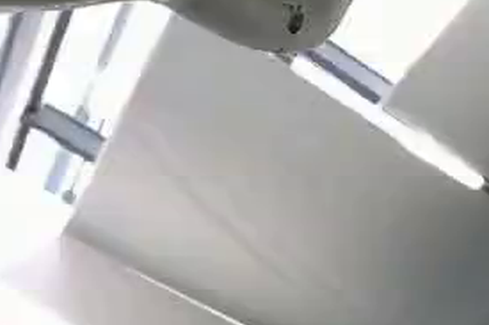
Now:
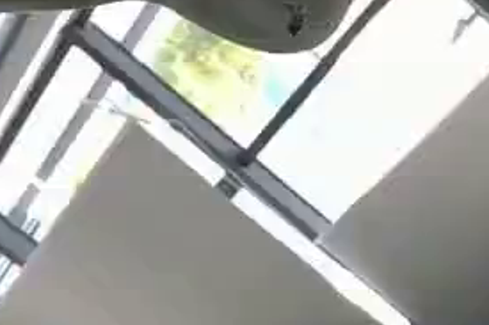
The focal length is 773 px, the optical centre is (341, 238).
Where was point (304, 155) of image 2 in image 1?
[358, 15]
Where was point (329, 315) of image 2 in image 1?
[400, 178]
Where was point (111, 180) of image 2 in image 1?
[166, 65]
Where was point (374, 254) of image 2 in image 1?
[441, 112]
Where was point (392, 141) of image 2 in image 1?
out of view
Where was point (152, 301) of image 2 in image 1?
[223, 182]
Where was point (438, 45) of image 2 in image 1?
out of view
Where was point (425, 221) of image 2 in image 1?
out of view
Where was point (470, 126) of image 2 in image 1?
out of view
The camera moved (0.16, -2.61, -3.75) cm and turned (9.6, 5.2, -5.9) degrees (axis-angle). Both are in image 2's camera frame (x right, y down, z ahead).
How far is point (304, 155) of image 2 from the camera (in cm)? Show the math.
Same point in image 1: (358, 15)
Lens distortion: small
With the camera's turn undone = (358, 15) rotated by (-9.6, -5.2, 5.9) degrees = (304, 149)
Disparity in y = 149 - 155 = -6 px, too small to triangulate
Estimated depth: about 370.9 cm
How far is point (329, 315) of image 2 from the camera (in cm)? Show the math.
Same point in image 1: (400, 178)
Lens distortion: small
With the camera's turn undone = (400, 178) rotated by (-9.6, -5.2, 5.9) degrees = (329, 310)
Disparity in y = 310 - 315 = -5 px, too small to triangulate
Estimated depth: about 390.4 cm
